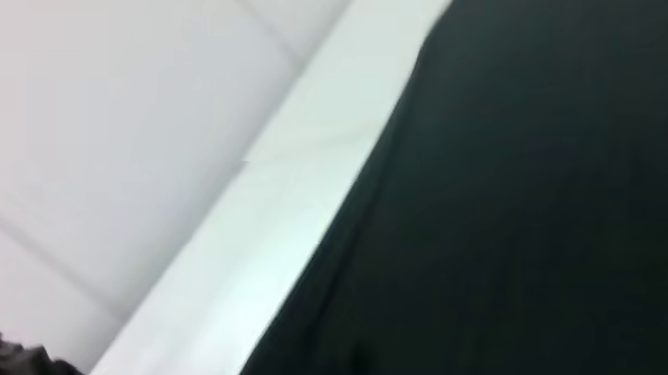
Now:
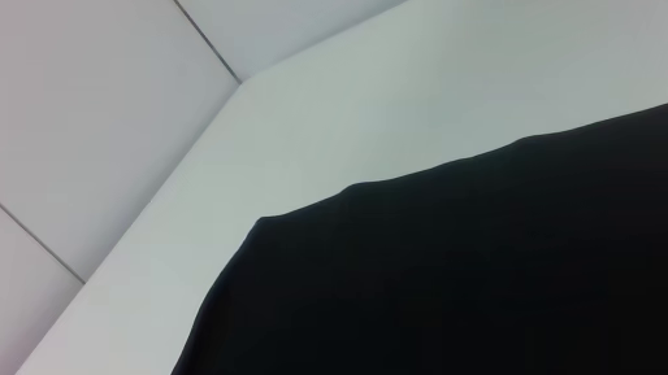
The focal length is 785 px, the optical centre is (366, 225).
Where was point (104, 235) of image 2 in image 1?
[319, 12]
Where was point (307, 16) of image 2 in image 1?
out of view
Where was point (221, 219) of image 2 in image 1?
out of view
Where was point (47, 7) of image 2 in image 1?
out of view
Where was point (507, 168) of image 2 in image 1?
out of view
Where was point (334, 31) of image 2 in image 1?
out of view
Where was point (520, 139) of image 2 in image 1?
out of view
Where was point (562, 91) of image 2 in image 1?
out of view
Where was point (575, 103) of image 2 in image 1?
out of view
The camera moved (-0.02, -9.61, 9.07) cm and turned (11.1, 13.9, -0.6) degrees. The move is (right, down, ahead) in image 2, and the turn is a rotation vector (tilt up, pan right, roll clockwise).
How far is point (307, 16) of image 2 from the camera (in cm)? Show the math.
In image 1: out of view, so can't triangulate
Depth ~ 107.2 cm
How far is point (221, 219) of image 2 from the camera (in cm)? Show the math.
In image 1: out of view, so can't triangulate
Depth ~ 82.3 cm
